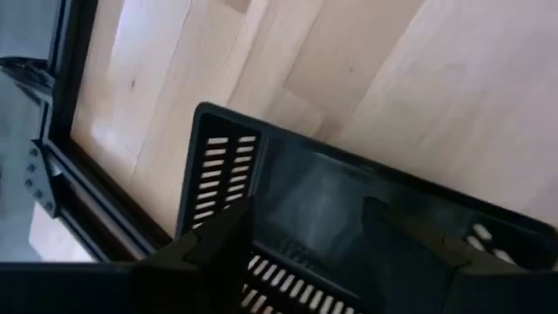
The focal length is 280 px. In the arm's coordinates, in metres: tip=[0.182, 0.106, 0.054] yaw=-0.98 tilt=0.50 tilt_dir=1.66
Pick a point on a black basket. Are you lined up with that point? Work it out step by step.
Black basket: at (309, 182)
Spot straight below the gripper: (345, 181)
Error right in the image ≈ -0.022 m
Error up in the image ≈ -0.002 m
Image right, in the arm's axes = (cos(yaw), sin(yaw)) = (cos(-0.98), sin(-0.98)) = (0.557, -0.830)
Image up, in the arm's axes = (-sin(yaw), cos(yaw)) = (0.830, 0.557)
Move = error right × image right + error up × image up = -0.022 × (0.557, -0.830) + (-0.002) × (0.830, 0.557) = (-0.014, 0.017) m
Target = tip + move = (0.182, 0.106) + (-0.014, 0.017) = (0.168, 0.123) m
Length of the move = √((-0.014)² + 0.017²) = 0.022 m
Lined up (within 0.02 m)? 0.022 ≥ 0.02, so no
